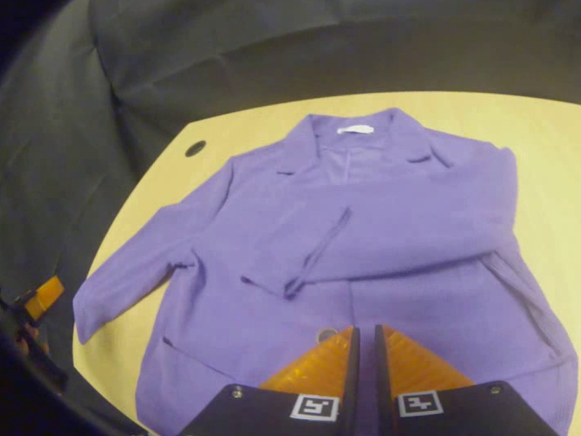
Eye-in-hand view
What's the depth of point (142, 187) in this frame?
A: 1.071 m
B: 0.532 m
B
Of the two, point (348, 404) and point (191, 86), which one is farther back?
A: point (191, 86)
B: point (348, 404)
A
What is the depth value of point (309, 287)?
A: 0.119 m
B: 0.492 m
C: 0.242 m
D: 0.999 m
C
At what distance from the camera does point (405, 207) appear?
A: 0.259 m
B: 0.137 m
A
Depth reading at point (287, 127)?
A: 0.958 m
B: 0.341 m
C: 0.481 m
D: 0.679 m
C
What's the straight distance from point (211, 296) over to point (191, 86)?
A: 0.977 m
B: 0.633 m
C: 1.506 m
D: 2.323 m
B
